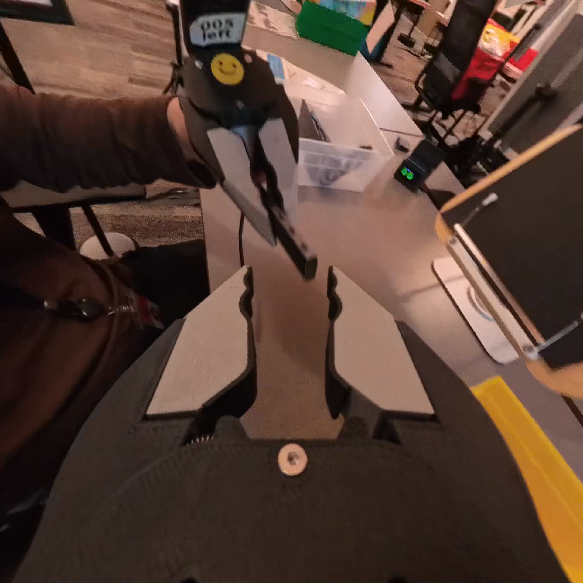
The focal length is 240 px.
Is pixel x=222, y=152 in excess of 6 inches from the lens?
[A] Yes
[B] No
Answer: A
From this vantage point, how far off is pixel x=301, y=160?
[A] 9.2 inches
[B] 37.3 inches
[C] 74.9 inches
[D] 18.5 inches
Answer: D
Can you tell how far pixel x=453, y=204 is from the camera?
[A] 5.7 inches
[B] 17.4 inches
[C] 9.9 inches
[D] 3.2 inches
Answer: B
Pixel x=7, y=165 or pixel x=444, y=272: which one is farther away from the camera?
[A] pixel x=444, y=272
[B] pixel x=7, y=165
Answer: A
